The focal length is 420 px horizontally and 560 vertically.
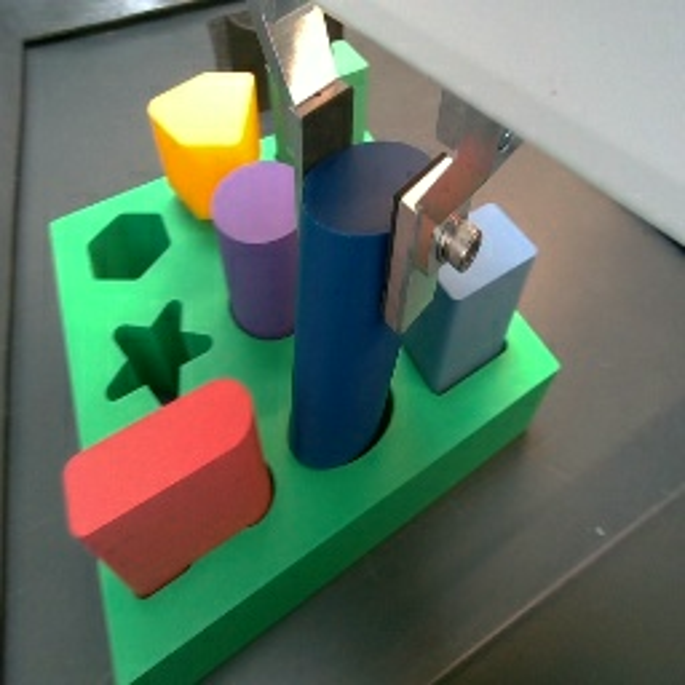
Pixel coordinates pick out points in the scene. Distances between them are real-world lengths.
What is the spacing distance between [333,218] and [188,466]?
0.257 ft

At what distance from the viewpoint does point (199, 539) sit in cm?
16.8

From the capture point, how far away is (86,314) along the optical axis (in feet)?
0.785

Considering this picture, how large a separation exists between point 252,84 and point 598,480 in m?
0.278

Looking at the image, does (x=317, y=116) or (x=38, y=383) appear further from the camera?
(x=38, y=383)

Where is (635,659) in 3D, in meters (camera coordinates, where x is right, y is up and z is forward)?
(0.144, -0.113, 0.199)

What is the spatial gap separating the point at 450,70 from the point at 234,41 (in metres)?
0.380

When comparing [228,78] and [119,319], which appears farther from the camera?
[228,78]

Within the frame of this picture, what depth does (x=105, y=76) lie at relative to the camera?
47.7cm

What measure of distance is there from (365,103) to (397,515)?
0.205 m

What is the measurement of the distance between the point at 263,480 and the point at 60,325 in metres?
0.217

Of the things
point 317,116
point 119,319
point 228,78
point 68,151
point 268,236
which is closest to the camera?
point 317,116

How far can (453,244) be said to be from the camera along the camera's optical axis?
10.9cm

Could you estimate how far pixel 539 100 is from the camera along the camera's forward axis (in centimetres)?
6.5

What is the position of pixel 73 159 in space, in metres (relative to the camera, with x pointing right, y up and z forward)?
(-0.251, 0.135, 0.399)

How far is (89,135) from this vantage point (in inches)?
16.48

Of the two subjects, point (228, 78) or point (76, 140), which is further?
point (76, 140)

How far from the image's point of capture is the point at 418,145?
408mm

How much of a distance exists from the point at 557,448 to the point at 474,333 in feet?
0.338

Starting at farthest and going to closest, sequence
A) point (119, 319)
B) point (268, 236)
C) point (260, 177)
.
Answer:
point (119, 319) > point (260, 177) > point (268, 236)

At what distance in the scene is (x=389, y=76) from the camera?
1.560 feet

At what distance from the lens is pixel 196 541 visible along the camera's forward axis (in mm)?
168

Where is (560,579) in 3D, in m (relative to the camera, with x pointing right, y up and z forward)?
(0.119, -0.092, 0.218)
